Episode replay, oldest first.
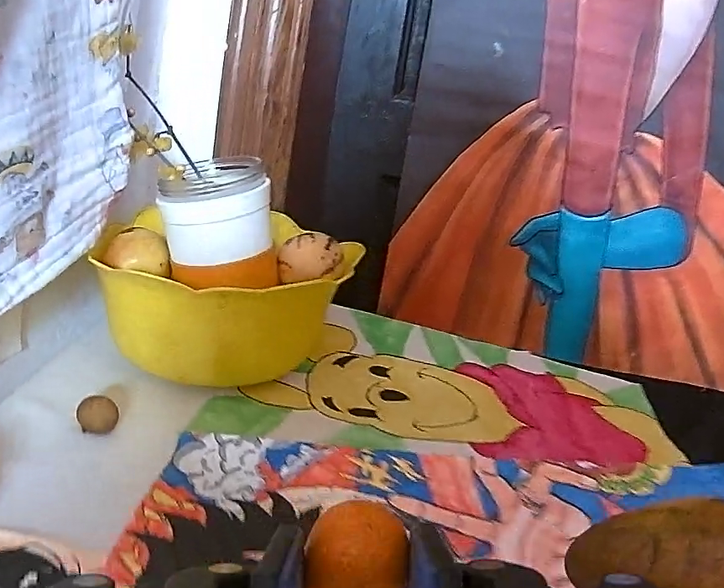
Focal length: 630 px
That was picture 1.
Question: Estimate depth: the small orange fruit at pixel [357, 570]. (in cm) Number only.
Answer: 13.9

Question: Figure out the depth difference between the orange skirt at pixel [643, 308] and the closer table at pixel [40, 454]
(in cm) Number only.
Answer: 49.2

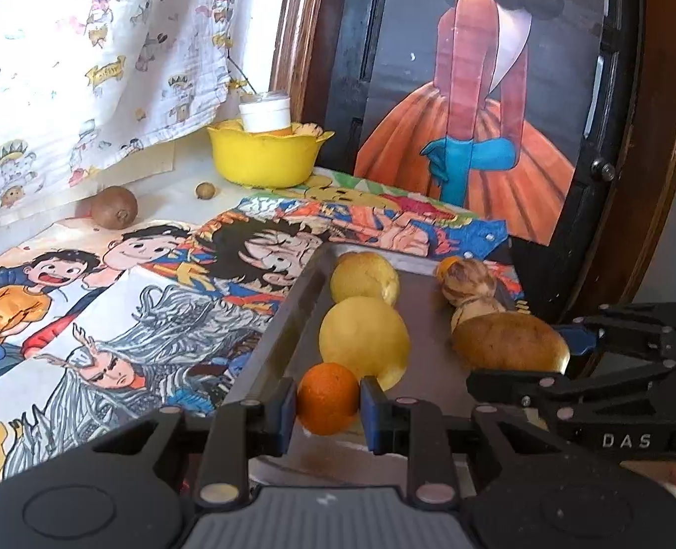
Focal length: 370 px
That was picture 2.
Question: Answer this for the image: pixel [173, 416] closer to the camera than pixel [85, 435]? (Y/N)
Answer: Y

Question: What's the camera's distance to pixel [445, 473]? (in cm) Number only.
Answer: 6.4

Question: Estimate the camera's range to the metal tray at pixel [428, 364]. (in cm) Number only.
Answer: 25.8

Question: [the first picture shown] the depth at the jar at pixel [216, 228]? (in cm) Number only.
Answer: 42.6

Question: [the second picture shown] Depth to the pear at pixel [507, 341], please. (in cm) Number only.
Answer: 17.9

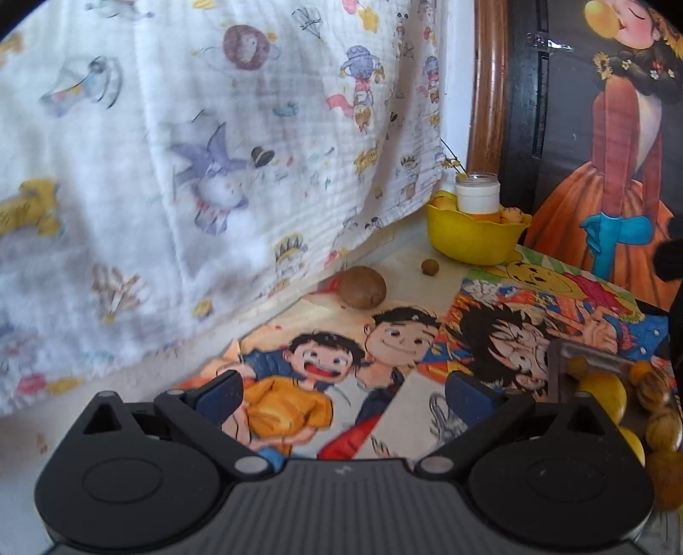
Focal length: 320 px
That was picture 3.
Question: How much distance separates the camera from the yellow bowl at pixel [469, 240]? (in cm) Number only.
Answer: 49.8

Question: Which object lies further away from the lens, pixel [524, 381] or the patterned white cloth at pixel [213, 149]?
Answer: pixel [524, 381]

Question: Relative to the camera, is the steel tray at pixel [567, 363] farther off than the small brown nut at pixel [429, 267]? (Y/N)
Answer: N

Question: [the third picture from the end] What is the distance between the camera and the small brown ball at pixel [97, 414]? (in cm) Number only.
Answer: 37.8

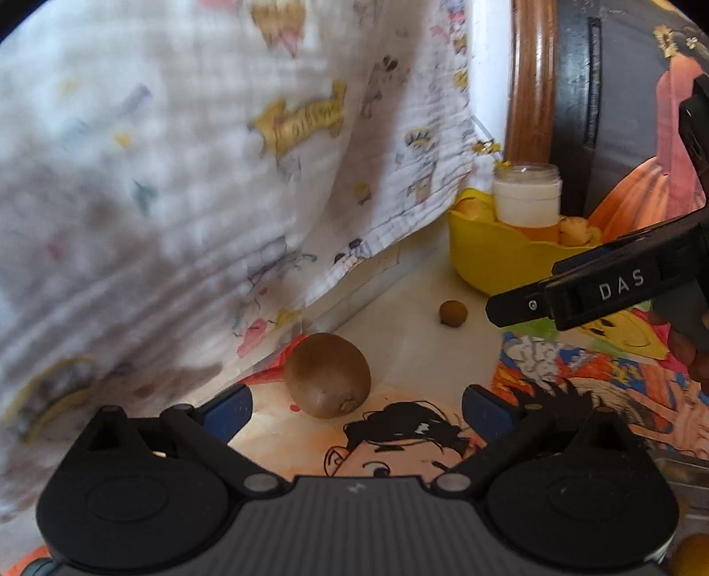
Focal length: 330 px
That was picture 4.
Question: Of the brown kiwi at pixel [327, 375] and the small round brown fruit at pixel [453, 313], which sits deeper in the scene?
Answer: small round brown fruit

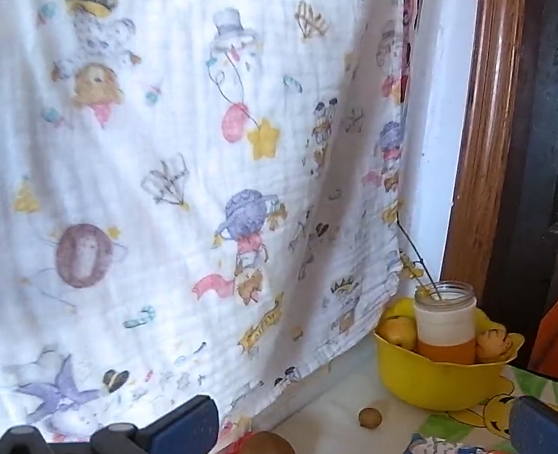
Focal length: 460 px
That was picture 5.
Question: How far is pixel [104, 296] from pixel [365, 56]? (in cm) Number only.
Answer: 39.2

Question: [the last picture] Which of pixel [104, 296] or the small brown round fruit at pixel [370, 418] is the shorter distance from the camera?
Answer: pixel [104, 296]

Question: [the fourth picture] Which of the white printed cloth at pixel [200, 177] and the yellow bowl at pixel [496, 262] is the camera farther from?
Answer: yellow bowl

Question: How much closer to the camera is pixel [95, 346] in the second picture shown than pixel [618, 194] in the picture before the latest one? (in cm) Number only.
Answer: 31.3

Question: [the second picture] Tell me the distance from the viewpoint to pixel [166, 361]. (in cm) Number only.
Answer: 21.0

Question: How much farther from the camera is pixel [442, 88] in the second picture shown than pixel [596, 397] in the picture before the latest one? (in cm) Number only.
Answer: 59.3

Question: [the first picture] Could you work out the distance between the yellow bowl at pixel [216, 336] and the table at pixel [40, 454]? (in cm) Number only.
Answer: 14.3

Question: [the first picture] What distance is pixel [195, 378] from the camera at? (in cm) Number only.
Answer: 43.8

